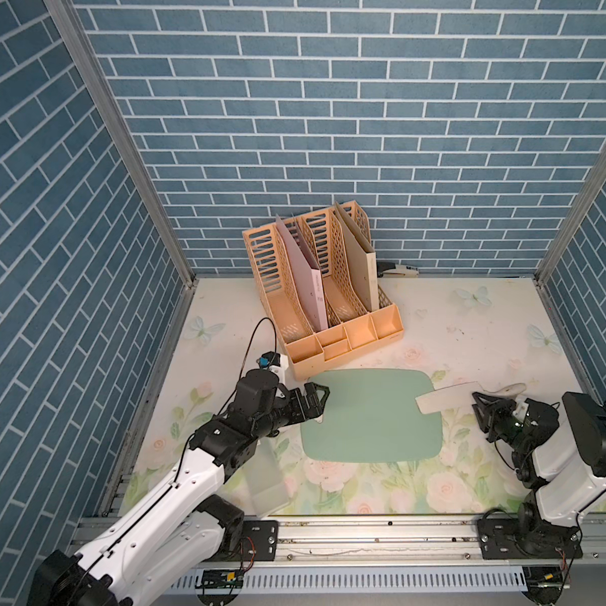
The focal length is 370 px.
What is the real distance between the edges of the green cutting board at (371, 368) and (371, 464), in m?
0.248
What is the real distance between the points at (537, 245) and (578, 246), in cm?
11.9
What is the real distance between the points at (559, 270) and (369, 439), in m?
0.822
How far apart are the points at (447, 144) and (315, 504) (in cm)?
89.6
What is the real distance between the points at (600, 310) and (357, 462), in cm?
75.1
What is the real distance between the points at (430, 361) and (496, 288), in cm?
39.0
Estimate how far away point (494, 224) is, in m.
1.121
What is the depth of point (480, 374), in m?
1.013
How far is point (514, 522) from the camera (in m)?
0.768
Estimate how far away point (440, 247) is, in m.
1.189
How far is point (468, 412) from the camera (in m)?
0.935
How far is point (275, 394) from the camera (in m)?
0.641
